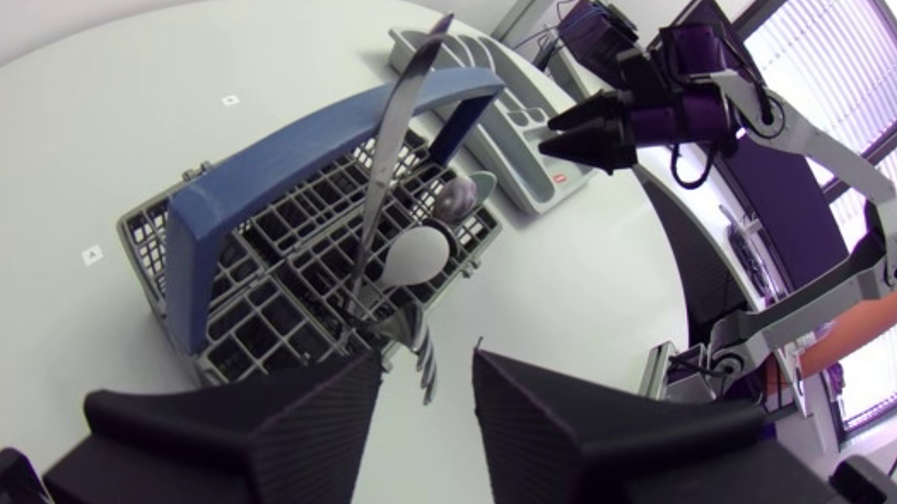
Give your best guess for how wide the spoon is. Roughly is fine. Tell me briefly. In reality, the spoon is 3 centimetres wide.
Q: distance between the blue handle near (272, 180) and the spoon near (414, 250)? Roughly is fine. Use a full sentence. The segment joining the blue handle and the spoon has a length of 10 centimetres.
